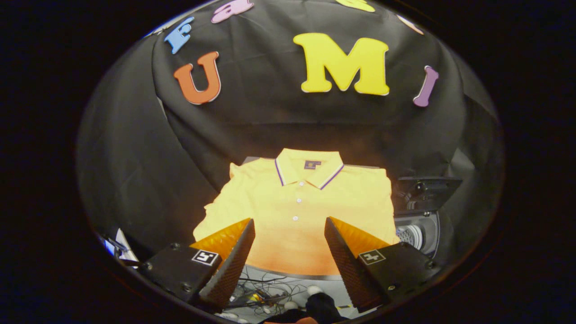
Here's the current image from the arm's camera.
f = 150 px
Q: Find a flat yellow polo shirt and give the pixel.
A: column 296, row 211
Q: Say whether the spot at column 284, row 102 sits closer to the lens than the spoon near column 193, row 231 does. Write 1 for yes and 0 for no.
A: I can't tell, because I don't see any spoon.
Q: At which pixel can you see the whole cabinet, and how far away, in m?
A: I can't spot any whole cabinet.
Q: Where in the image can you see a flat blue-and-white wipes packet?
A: I don't see the flat blue-and-white wipes packet anywhere in the frame.
